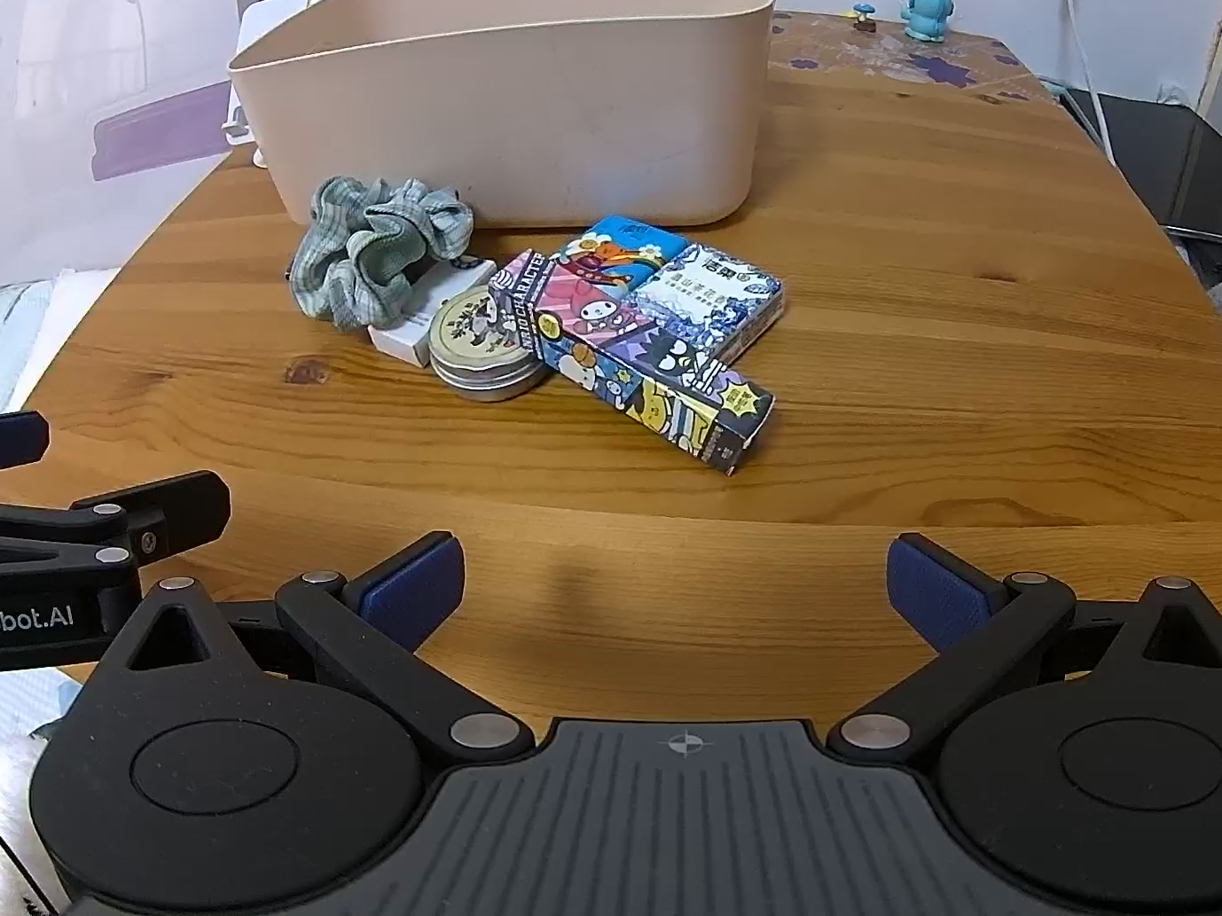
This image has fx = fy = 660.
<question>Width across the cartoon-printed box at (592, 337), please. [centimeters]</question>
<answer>about 3 cm</answer>
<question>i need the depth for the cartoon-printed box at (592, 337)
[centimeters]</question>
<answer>about 23 cm</answer>
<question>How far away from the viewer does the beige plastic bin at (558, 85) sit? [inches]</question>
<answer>about 10 in</answer>
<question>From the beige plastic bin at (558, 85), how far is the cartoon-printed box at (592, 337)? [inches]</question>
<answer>about 5 in</answer>
